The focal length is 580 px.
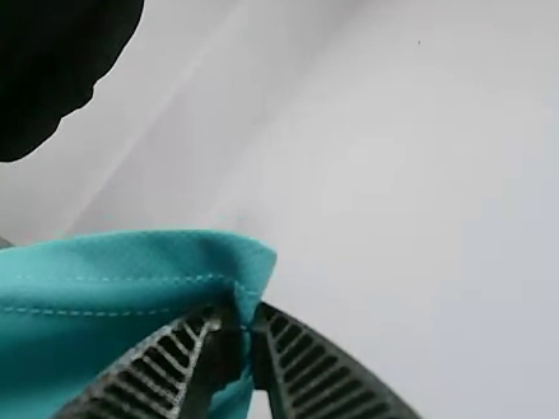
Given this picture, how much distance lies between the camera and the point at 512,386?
1.880 ft

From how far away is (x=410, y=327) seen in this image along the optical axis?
70.3cm

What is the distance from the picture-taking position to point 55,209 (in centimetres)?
152.7

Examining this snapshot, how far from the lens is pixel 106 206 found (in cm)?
150.0

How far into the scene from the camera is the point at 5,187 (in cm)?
151.3

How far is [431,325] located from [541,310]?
127 mm

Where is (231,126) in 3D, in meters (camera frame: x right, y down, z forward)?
(-0.120, -0.205, 1.429)

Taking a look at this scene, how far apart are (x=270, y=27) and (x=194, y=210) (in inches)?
20.28

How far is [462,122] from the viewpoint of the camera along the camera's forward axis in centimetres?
86.7

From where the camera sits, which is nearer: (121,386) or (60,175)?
(121,386)

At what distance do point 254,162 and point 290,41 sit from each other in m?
0.372

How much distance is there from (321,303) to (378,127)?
0.347 metres

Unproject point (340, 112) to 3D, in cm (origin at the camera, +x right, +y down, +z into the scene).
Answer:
(12.0, -19.0, 113.7)

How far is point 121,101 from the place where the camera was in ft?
5.022

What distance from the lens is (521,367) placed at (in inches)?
22.80

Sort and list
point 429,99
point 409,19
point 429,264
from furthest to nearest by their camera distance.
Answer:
1. point 409,19
2. point 429,99
3. point 429,264

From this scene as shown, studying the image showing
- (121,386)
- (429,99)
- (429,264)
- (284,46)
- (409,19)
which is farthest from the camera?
(284,46)

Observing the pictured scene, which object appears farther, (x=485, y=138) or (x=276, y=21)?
(x=276, y=21)

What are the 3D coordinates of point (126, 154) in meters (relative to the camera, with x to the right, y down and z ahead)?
(-0.405, -0.145, 1.528)

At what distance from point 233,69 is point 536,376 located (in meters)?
1.120

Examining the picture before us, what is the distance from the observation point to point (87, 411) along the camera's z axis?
0.090 metres

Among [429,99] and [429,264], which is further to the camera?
[429,99]

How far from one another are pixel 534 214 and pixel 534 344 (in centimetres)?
16.7
